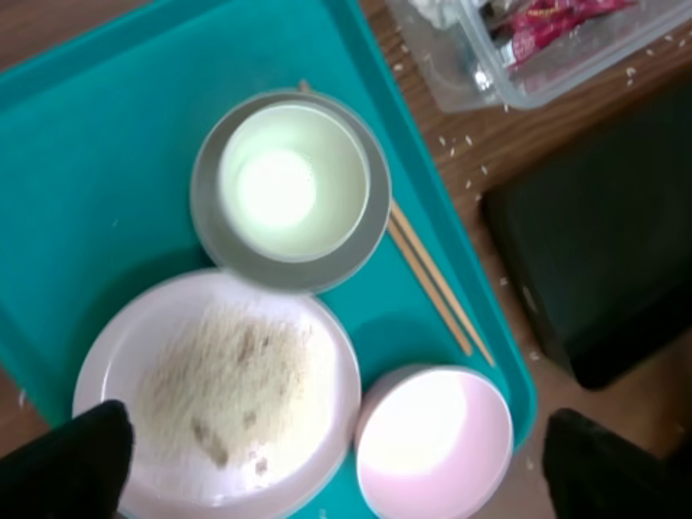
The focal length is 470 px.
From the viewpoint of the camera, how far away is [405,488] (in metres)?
0.361

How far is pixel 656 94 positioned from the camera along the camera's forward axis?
1.313ft

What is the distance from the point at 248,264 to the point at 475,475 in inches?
9.62

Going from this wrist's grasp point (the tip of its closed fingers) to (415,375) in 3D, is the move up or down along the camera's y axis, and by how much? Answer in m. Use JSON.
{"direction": "down", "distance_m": 0.047}

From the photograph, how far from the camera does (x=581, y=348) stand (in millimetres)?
409

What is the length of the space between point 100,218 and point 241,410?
15.8 cm

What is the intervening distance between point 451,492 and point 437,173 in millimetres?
245

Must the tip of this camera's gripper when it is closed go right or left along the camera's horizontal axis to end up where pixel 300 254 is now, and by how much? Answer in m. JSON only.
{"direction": "left", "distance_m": 0.021}

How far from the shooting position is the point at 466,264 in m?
0.360

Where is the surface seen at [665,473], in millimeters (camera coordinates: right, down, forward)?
(46, 31, 67)

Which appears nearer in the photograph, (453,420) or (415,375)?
(415,375)

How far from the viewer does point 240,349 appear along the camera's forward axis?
0.319 meters

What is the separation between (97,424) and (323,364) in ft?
0.852

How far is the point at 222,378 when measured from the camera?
317mm

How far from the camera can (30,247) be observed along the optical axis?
0.940 ft

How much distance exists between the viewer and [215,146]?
257mm

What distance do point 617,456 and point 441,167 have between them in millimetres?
302

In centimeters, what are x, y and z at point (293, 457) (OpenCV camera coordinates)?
(-3.8, 14.4, 33.9)

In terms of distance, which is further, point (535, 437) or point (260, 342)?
point (535, 437)

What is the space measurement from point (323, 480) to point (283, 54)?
302 mm

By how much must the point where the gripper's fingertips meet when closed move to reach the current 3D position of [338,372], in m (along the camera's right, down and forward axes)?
(-0.004, 0.047, 0.242)

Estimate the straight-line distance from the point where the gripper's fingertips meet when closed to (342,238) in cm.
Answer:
15.8

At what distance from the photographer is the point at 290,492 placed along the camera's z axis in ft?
1.118

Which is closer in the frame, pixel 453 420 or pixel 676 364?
pixel 453 420

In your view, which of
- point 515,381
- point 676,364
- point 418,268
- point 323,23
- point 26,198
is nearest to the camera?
point 26,198

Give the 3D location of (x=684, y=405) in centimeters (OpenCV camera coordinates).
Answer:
(32.9, 14.2, 45.5)

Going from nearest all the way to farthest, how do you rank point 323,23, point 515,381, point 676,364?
1. point 323,23
2. point 515,381
3. point 676,364
